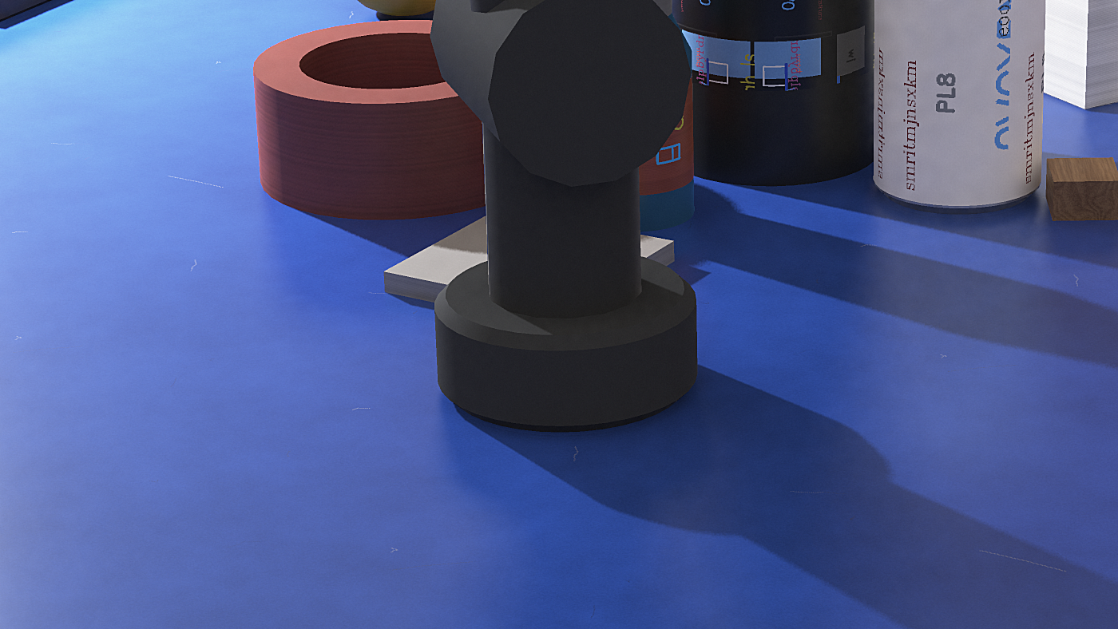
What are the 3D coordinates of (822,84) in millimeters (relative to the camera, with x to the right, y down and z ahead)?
(104, -91, 1319)

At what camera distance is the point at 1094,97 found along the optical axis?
1.408 meters

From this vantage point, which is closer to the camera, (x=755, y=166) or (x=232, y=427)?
(x=232, y=427)

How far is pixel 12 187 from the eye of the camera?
1.357 metres

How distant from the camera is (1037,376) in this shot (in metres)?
1.142

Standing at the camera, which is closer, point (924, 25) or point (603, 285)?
point (603, 285)

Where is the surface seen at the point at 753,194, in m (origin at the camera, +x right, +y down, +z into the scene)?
(0.077, -0.048, 1.323)

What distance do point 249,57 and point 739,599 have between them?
0.595 m

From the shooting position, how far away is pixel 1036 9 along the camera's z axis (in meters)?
1.274

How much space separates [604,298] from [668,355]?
29 mm

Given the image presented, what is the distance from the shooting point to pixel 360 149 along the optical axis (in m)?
1.298

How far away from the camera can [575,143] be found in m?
1.076

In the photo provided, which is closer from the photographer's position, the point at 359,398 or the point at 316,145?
the point at 359,398

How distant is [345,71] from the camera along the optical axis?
137.6cm

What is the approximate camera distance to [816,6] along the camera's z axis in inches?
51.43

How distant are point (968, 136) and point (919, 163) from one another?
0.073ft

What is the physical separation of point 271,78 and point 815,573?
0.410m
